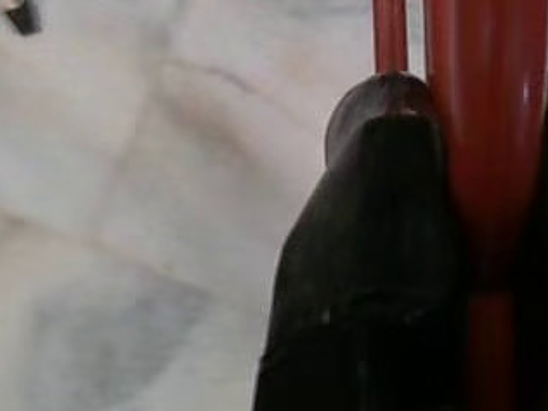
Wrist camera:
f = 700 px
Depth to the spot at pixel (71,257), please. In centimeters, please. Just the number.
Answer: 76.2
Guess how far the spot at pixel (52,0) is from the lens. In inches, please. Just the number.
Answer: 30.8
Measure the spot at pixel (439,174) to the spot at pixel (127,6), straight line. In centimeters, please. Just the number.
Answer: 74.9
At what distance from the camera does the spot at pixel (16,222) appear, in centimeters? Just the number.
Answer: 78.0
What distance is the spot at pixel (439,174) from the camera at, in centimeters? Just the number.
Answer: 6.1
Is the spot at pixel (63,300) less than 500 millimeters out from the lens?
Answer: No
